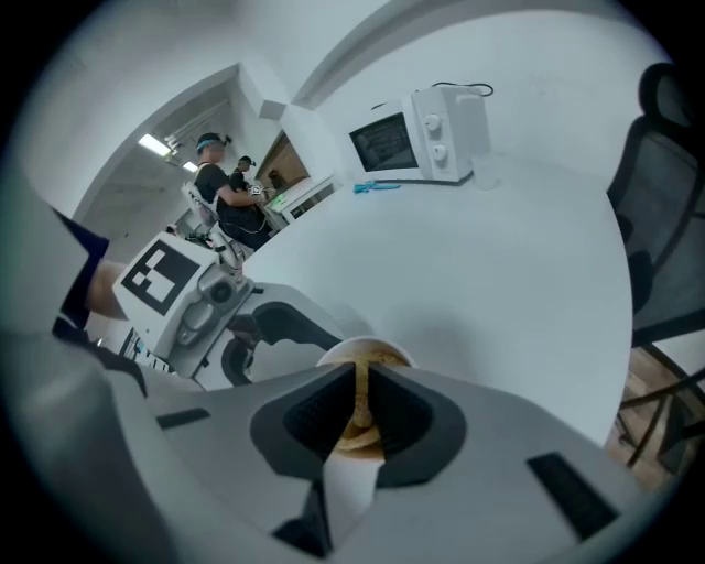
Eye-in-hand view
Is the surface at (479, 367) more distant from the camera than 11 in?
no
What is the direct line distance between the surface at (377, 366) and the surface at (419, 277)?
7.5 in
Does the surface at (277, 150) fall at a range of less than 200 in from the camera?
yes
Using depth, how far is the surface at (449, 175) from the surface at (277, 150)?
118.3 in
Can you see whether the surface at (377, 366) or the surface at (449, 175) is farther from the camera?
the surface at (449, 175)
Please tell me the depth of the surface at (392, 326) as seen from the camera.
8.7 in
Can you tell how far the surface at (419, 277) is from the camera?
10.1 in
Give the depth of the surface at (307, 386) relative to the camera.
2.6 in
